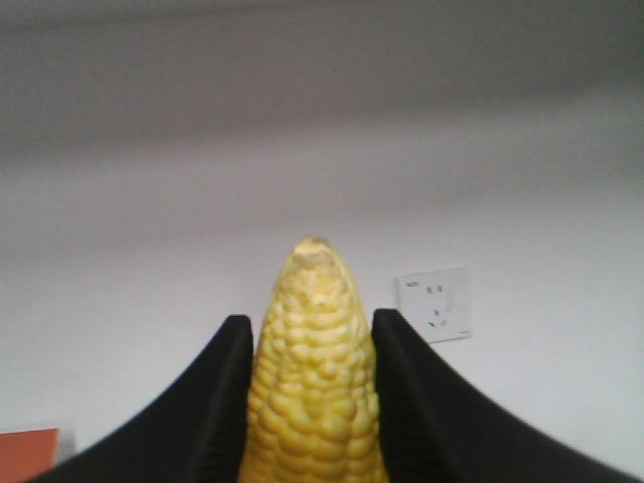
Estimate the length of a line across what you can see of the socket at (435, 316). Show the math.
Physical span ≈ 9.0 cm
Endpoints: (430, 271), (439, 342)
Apparent span = √((439 − 430)² + (342 − 271)²) = 72 px
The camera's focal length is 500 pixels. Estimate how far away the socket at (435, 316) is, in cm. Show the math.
Distance from the camera = focal length × physical span / apparent span = 500 × 9.0 / 72 = 62.5 cm
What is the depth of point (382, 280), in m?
0.612
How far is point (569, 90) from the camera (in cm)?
65.0
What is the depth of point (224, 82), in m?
0.592
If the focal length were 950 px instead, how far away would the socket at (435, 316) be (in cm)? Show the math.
Distance from the camera = focal length × physical span / apparent span = 950 × 9.0 / 72 = 118.8 cm
